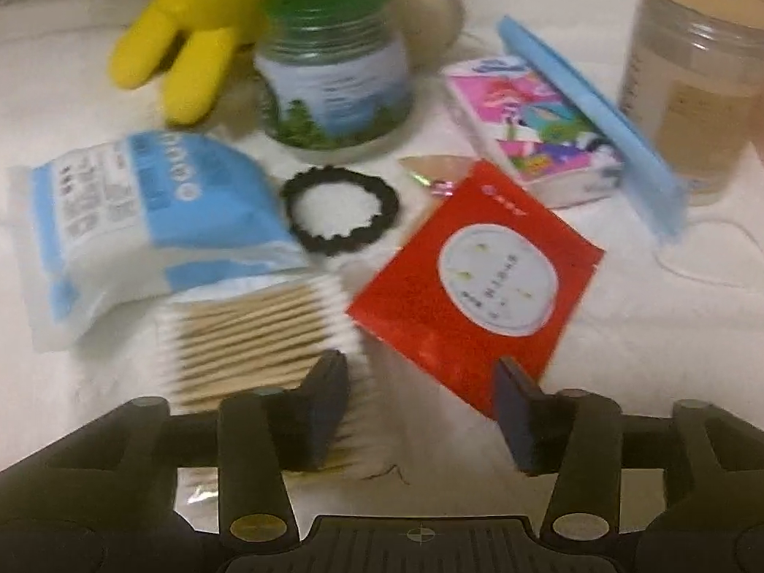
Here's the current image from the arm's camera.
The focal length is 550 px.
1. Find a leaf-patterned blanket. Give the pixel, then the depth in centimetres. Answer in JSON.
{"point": null, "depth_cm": null}
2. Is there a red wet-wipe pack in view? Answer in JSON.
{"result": true}
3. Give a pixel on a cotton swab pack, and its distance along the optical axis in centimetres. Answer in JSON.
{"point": [264, 340], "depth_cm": 17.0}
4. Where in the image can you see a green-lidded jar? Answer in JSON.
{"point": [334, 77]}
